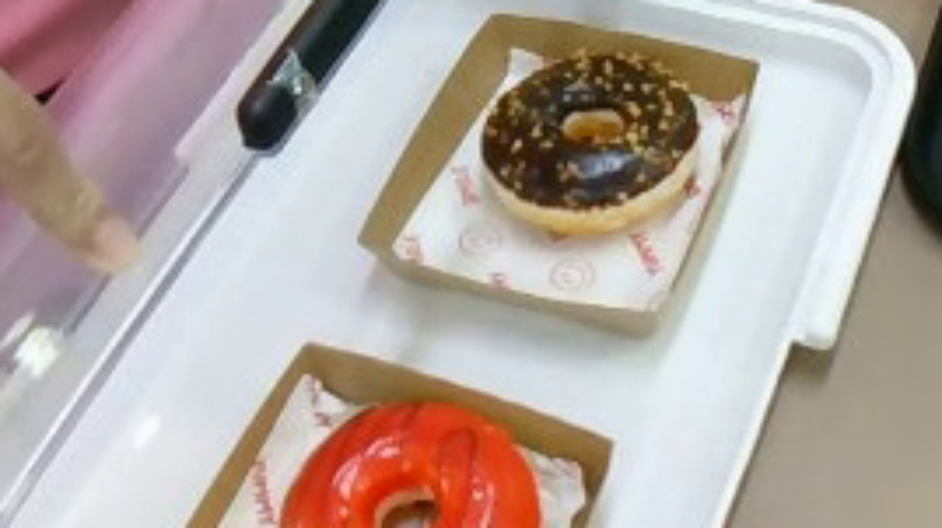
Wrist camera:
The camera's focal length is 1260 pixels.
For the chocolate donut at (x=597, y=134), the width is 9.1 cm.
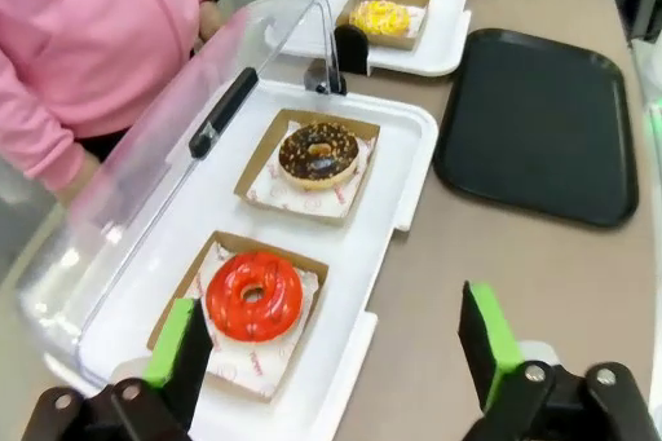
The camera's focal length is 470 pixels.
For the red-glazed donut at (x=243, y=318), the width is 9.0 cm.
